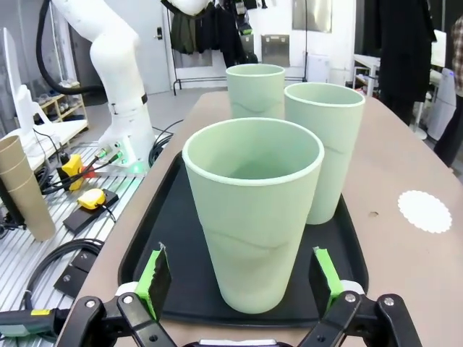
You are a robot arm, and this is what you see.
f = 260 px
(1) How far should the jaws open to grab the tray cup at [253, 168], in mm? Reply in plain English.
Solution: It's about 71 millimetres across.
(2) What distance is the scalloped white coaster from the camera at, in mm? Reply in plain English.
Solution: Approximately 320 millimetres.
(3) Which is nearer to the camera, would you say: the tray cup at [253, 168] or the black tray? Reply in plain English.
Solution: It's the tray cup.
